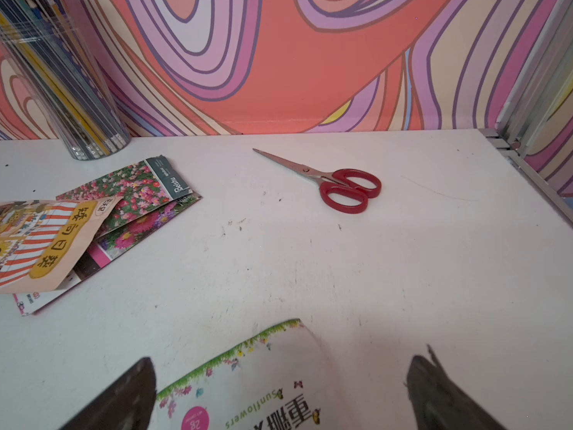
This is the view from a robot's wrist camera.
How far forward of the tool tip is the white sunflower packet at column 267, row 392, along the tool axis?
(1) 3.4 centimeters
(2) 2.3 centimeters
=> (1) 3.4 centimeters
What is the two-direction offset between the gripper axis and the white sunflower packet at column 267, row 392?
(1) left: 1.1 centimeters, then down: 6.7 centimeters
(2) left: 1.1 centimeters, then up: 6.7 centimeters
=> (1) left: 1.1 centimeters, then down: 6.7 centimeters
